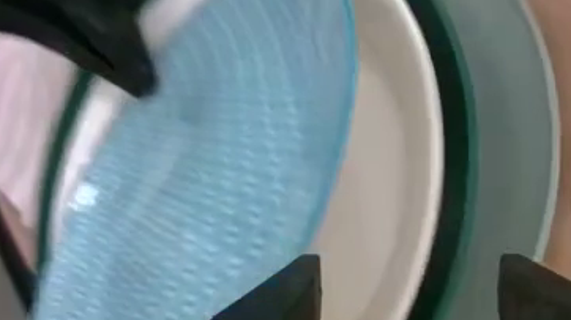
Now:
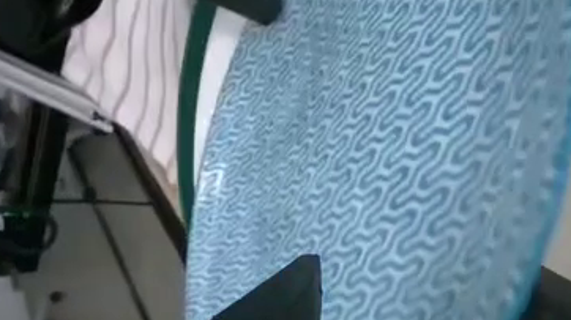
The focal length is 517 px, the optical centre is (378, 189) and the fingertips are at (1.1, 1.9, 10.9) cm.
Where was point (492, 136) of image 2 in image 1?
[312, 193]
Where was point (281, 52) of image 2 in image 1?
[156, 124]
